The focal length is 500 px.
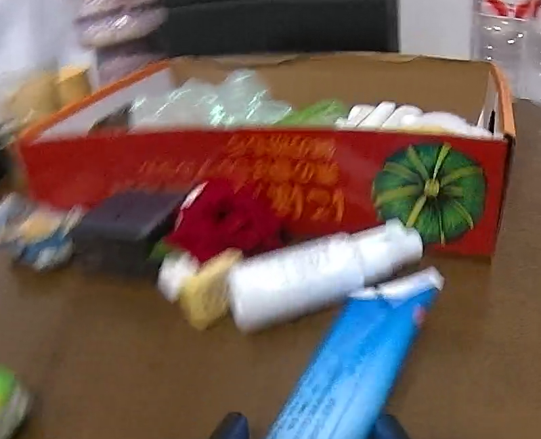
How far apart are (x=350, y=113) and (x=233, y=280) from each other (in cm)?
21.9

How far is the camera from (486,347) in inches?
7.88

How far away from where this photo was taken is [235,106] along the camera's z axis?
402 mm

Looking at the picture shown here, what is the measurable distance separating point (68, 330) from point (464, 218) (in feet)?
0.70

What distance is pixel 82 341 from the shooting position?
0.23 m

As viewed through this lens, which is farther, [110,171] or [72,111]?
[72,111]

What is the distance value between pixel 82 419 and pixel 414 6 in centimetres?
56.8

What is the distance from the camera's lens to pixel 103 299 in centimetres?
26.4

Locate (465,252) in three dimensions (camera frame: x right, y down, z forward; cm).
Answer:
(10.5, 1.6, 25.8)

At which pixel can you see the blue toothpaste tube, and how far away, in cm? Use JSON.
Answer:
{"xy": [344, 396], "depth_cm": 14.5}

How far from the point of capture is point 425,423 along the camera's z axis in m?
0.17

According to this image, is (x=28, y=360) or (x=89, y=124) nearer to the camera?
(x=28, y=360)

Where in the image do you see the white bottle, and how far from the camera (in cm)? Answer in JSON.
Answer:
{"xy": [310, 282], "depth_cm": 22.0}

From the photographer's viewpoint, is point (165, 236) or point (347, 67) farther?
point (347, 67)

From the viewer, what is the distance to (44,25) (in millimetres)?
741

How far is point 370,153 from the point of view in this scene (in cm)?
24.8

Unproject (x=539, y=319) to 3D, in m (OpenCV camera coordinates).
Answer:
(0.127, 0.044, 0.211)

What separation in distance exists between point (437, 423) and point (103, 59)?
598 mm

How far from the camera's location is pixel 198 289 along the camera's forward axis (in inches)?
9.01
